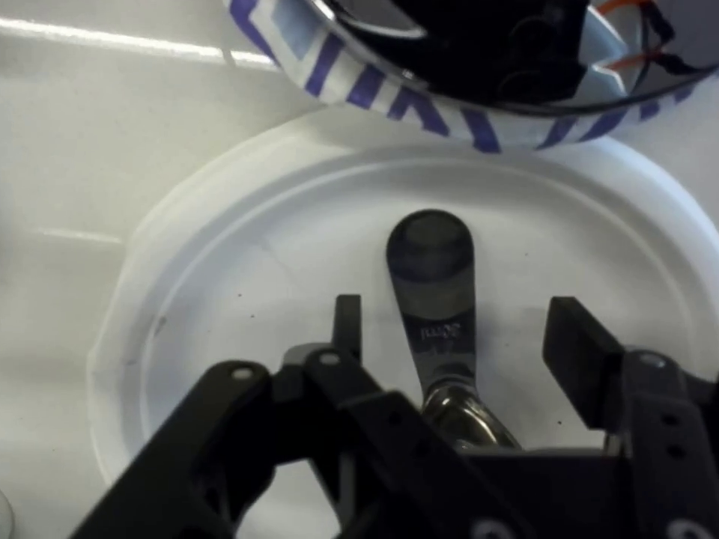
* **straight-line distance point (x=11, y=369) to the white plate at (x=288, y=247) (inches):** 4.6
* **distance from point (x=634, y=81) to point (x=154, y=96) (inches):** 5.0
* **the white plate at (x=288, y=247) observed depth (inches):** 7.0
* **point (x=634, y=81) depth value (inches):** 4.3
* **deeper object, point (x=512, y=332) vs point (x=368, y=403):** point (x=512, y=332)
